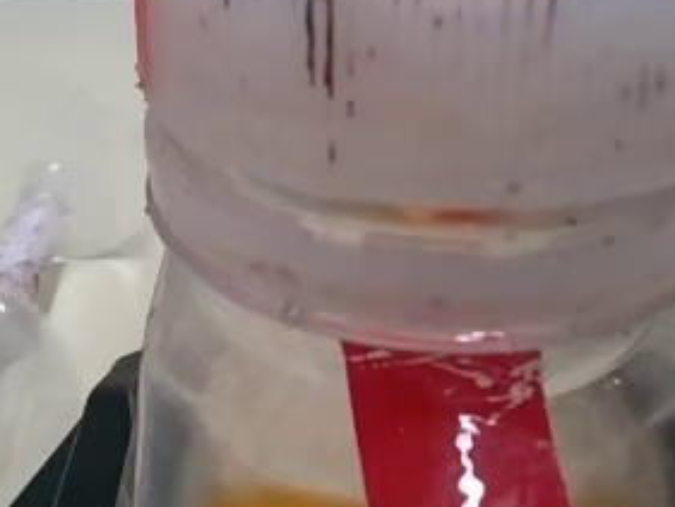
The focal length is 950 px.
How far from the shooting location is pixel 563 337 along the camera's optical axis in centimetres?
6.0

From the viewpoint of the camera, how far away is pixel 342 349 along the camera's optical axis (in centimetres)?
6.1

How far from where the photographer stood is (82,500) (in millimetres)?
67

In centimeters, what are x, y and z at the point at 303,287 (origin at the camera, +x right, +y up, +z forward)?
(-0.2, -0.2, 5.9)

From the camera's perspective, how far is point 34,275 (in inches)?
10.81

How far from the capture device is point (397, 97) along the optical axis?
5.5 centimetres

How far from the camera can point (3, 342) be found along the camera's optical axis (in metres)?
0.229

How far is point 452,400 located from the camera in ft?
0.195

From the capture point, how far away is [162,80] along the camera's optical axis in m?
0.060

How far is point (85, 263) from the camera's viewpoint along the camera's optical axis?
0.339m
